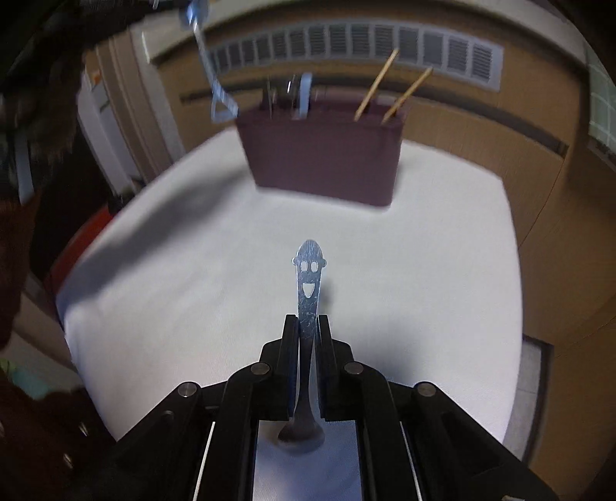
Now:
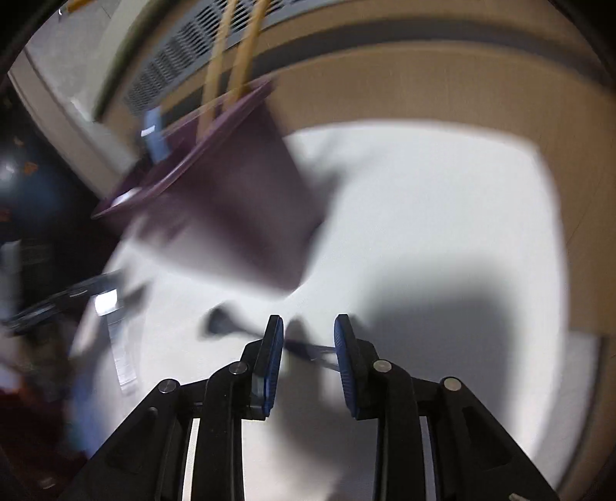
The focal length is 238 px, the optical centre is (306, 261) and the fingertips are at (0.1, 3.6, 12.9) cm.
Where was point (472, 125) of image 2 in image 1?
[470, 161]
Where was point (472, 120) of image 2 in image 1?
[470, 158]
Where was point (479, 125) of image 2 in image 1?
[473, 161]
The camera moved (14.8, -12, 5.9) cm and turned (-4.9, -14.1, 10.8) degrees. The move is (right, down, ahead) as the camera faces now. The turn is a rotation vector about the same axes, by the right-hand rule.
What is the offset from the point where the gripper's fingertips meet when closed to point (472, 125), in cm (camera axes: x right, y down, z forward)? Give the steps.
Match in image 1: (470, 161)
Lens distortion: too large to triangulate
Estimated depth ≈ 15.8 cm
Right of the camera ≈ 15.9 cm
Down from the camera ≈ -13.1 cm
Offset = (right, down, depth) - fingertips = (15.9, -13.1, 15.8) - (0.1, 3.6, 12.9) = (15.8, -16.7, 2.9) cm
Between the fingers? no
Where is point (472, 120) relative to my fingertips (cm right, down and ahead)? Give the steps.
Match in image 1: (470, 158)
Lens distortion: too large to triangulate
Estimated depth ≈ 15.4 cm
Right of the camera ≈ 15.8 cm
Down from the camera ≈ -13.4 cm
Offset = (right, down, depth) - fingertips = (15.8, -13.4, 15.4) - (0.1, 3.6, 12.9) = (15.7, -17.0, 2.5) cm
Between the fingers? no
